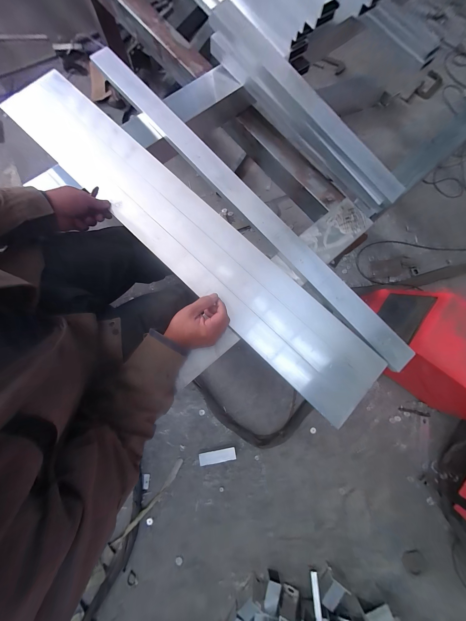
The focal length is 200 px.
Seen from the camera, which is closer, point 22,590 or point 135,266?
point 22,590

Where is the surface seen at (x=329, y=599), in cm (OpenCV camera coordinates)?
(38.5, 115.7, 79.9)

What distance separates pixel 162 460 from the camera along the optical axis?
923 mm

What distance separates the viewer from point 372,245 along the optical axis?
3.720ft

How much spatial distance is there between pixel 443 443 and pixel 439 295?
0.76 metres

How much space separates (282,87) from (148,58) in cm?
128.9

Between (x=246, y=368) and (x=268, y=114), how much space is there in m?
0.97

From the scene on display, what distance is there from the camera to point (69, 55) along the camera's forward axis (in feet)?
4.26

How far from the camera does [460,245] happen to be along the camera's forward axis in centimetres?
118.3

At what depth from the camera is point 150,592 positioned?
85.3 centimetres

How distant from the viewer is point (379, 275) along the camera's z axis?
43.21 inches

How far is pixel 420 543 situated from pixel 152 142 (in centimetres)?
187.2

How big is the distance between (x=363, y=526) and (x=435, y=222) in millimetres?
1646

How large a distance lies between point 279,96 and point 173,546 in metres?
1.72

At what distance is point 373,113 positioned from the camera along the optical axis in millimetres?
1384

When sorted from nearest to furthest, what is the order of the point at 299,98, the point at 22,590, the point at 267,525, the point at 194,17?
1. the point at 22,590
2. the point at 299,98
3. the point at 267,525
4. the point at 194,17

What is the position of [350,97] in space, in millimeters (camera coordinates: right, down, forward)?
(795, -1435, 1343)

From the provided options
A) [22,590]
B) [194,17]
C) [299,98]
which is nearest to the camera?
[22,590]

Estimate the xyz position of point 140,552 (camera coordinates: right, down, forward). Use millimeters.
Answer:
(-407, 1059, 871)

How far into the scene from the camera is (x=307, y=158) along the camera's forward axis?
0.66 metres

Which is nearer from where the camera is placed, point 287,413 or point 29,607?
point 29,607

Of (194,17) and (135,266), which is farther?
(194,17)

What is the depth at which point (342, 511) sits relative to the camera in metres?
0.90
